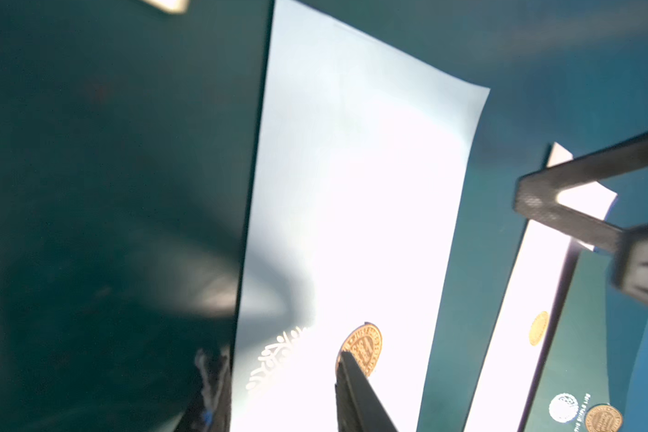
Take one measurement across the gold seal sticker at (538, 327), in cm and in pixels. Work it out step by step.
Actual size ≈ 2.4 cm
Opposite edges: (533, 345), (544, 311)
Size in the image = √((544 − 533)² + (345 − 311)²) = 36 px
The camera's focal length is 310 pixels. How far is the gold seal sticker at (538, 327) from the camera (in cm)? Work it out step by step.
Distance from the camera = focal length × actual size ÷ size in the image = 310 × 2.4 ÷ 36 = 20.7 cm
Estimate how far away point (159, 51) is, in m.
0.07
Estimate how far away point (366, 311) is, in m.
0.12
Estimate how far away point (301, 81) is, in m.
0.09
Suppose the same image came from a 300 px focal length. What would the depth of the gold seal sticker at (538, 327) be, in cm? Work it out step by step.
Distance from the camera = focal length × actual size ÷ size in the image = 300 × 2.4 ÷ 36 = 20.0 cm
